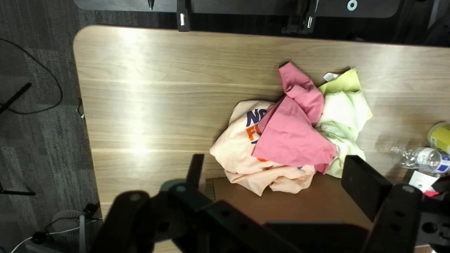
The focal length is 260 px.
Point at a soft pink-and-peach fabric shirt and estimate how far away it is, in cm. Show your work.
Pixel: (281, 140)
Opposite edges: (290, 165), (312, 81)
Span in the image = sqrt((312 - 290)^2 + (165 - 81)^2) = 87 px
Actual span: about 20.1 cm
Distance from the camera = focal length * actual span / span in the image = 260 * 20.1 / 87 = 60.1 cm
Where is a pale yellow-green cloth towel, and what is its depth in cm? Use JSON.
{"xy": [341, 116], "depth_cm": 59.8}
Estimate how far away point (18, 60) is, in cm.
119.8
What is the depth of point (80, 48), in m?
0.52
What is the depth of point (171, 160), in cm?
65.3
